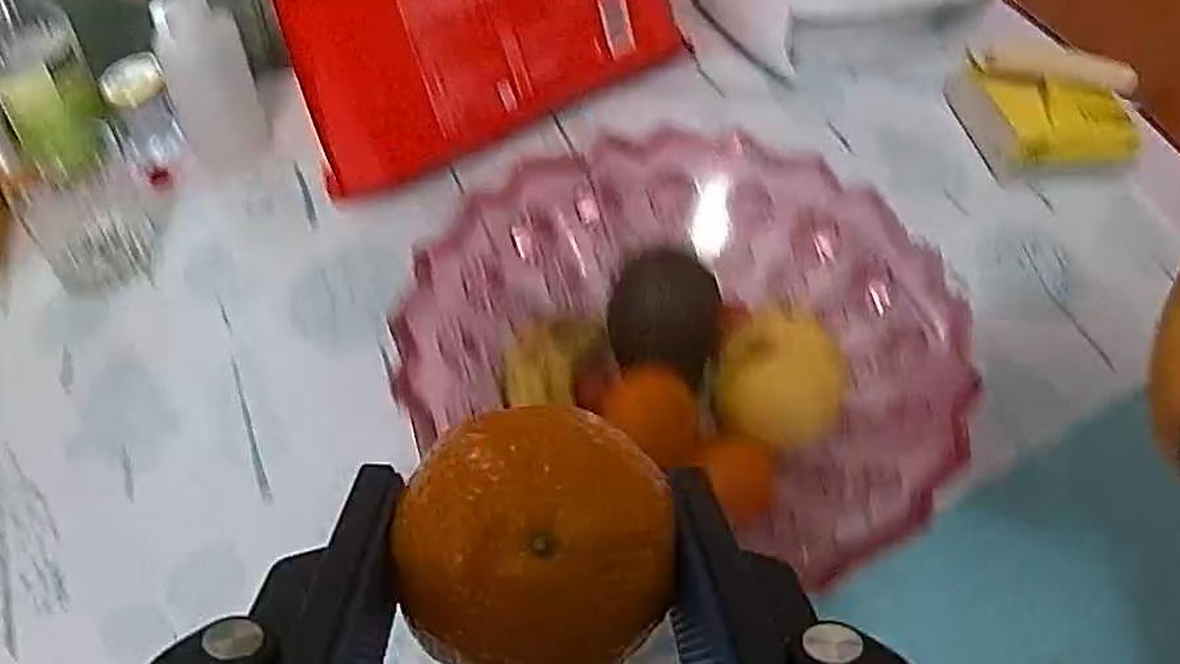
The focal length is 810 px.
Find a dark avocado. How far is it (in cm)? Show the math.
Location: (666, 299)
Edge pixels: (612, 297), (720, 326)
Size in the image = √((720 - 612)² + (326 - 297)²) = 112 px
Actual size ≈ 5.5 cm
Distance = focal length · actual size / size in the image = 810 · 5.5 / 112 = 39.8 cm
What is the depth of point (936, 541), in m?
0.348
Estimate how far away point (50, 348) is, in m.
0.460
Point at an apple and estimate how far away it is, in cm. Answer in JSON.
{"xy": [783, 377], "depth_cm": 34.7}
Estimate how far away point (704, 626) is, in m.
0.090
